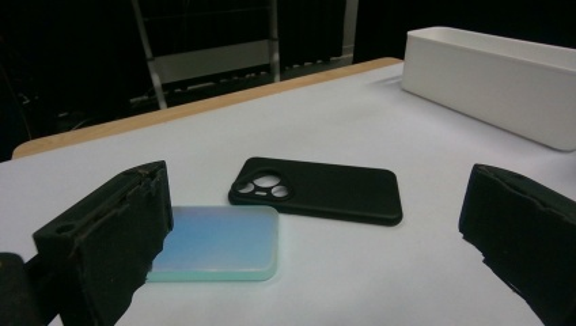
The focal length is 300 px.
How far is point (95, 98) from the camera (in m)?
1.605
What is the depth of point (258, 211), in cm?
26.7
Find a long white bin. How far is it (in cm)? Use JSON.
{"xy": [500, 78], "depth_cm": 38.0}
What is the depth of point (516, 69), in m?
0.362
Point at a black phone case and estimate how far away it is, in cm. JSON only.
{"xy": [344, 193], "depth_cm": 28.4}
